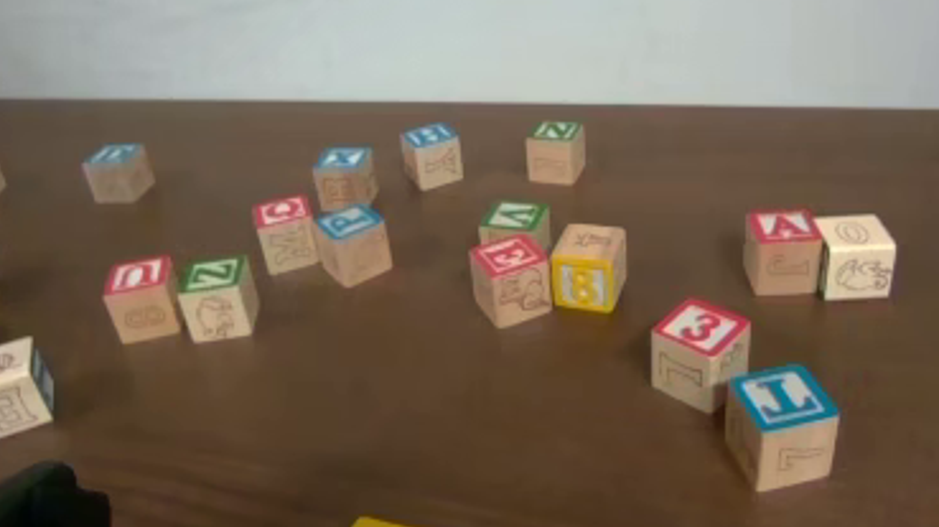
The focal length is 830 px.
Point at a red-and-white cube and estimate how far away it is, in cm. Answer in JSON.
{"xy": [701, 337], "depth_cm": 33.6}
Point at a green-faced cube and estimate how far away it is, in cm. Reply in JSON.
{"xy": [215, 281], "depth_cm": 41.1}
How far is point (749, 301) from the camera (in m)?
0.404
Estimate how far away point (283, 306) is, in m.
0.438
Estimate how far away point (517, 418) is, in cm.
34.9
